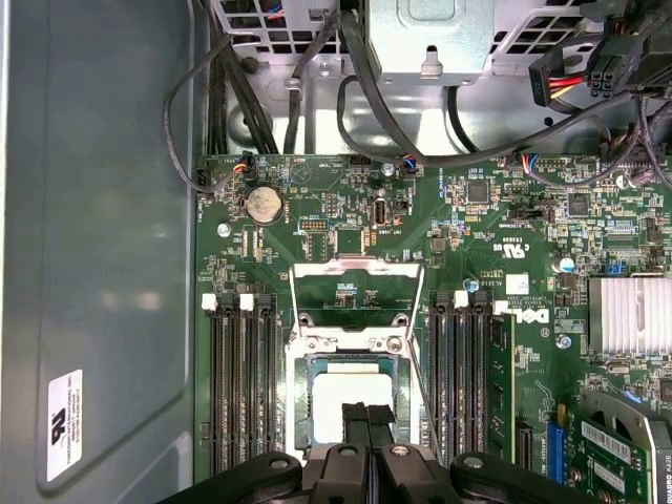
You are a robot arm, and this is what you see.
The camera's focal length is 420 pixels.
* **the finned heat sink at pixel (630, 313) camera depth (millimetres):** 227
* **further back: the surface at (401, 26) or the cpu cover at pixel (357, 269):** cpu cover at pixel (357, 269)
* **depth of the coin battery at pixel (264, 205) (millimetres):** 235
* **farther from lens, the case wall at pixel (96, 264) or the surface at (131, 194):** surface at (131, 194)
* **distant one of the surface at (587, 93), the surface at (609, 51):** surface at (587, 93)
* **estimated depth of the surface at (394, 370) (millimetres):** 233
